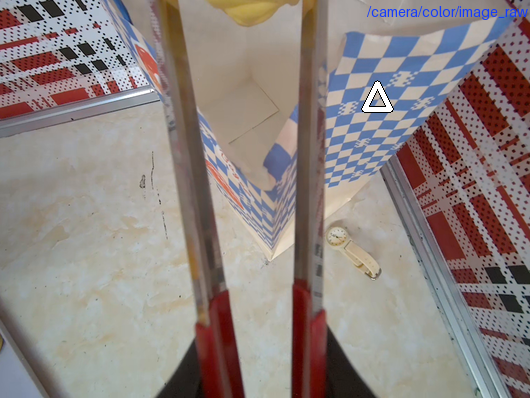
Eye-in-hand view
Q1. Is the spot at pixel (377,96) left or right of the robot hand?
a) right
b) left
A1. a

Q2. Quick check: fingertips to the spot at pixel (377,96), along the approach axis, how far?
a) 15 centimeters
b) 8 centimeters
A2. b

